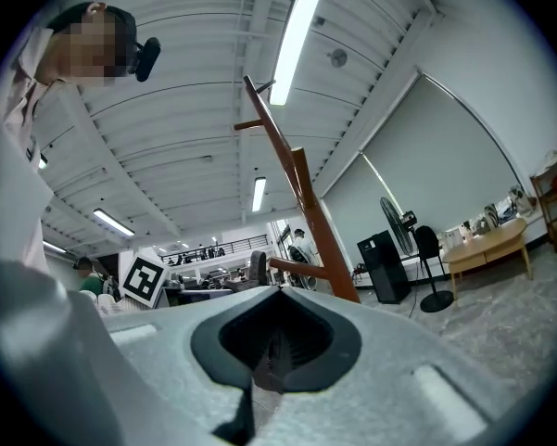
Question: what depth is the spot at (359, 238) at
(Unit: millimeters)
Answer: Around 2806 mm.

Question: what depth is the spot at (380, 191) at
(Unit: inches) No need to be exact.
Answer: Around 84 in.

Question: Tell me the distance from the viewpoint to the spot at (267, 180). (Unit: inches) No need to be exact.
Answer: Around 115 in.

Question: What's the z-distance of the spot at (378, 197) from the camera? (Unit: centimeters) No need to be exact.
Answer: Around 221 cm.

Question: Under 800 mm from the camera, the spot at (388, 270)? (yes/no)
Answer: No.

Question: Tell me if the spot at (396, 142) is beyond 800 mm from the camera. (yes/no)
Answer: Yes.

